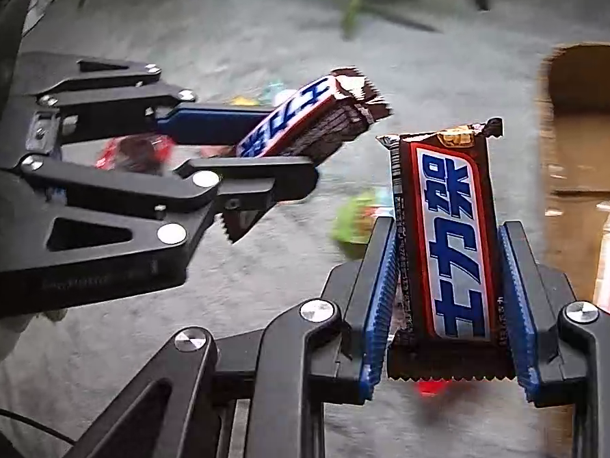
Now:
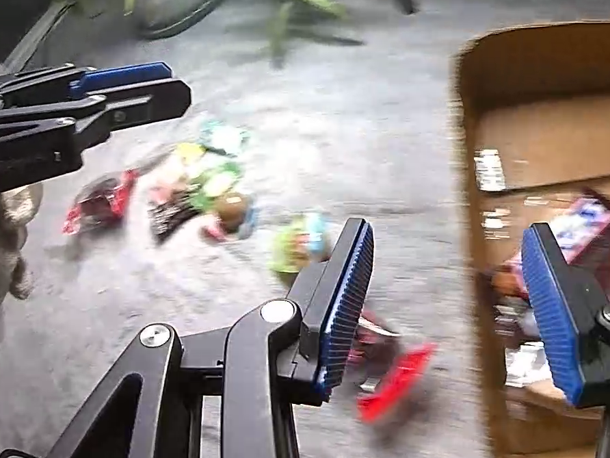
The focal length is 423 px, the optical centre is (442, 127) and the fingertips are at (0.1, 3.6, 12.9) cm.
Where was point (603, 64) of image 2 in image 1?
out of view
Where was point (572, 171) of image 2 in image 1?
out of view
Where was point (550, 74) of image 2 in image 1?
out of view
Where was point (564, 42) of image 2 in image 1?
out of view
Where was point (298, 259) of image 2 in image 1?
[365, 230]
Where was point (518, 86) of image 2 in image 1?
[588, 98]
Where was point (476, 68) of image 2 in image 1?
[558, 75]
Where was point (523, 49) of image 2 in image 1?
[600, 65]
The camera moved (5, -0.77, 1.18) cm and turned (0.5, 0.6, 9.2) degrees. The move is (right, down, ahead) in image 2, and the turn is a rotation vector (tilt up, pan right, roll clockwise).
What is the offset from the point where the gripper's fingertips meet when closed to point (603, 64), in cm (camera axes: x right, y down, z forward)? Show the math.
In image 1: out of view, so can't triangulate
Depth by eye ≈ 28.6 cm
Right of the camera ≈ 11.6 cm
Down from the camera ≈ -4.6 cm
Offset = (right, down, depth) − fingertips = (11.6, -4.6, 28.6) − (0.1, 3.6, 12.9) = (11.5, -8.2, 15.7) cm
If I closed now, would that point be between the fingertips? no
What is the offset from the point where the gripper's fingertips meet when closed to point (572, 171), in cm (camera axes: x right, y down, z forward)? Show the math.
In image 1: out of view, so can't triangulate
Depth by eye ≈ 26.7 cm
Right of the camera ≈ 8.5 cm
Down from the camera ≈ 2.9 cm
Offset = (right, down, depth) − fingertips = (8.5, 2.9, 26.7) − (0.1, 3.6, 12.9) = (8.4, -0.7, 13.8) cm
If I closed now, would that point be between the fingertips? no
